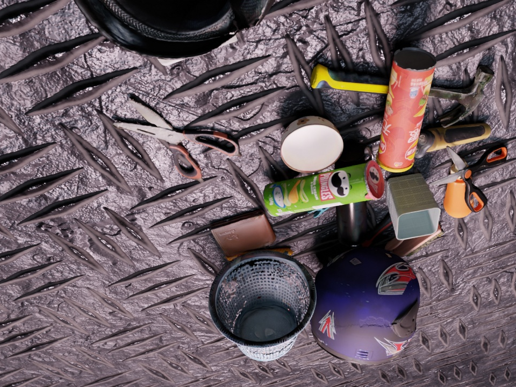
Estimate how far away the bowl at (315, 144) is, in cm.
89.6
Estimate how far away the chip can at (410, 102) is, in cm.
84.5
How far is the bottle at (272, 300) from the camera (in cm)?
125.2
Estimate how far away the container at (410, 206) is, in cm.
105.1
